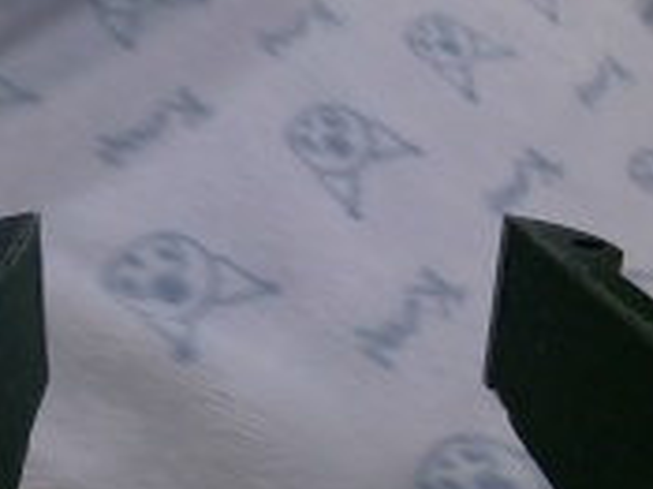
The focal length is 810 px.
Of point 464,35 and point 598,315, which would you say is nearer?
point 598,315

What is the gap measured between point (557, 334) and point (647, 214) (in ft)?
0.381

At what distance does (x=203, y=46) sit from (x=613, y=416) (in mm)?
128

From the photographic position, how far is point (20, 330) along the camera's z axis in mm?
79

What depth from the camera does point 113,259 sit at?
0.127 meters

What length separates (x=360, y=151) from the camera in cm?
17.6

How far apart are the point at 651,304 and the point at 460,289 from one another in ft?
0.240

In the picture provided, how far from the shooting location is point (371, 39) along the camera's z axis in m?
0.203

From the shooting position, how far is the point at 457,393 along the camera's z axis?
5.32 inches

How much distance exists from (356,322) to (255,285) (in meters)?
0.018

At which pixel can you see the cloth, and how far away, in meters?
[277, 139], 0.170 meters

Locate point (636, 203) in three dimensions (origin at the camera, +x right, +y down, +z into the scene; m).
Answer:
(0.068, -0.009, 0.196)

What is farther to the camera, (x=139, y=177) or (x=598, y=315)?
(x=139, y=177)

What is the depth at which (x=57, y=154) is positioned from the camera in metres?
0.143

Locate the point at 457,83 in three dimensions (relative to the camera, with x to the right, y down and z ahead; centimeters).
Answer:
(3.1, -3.9, 20.3)

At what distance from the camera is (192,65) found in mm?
175

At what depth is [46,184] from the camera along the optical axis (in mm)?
135

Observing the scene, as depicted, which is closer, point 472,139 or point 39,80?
point 39,80
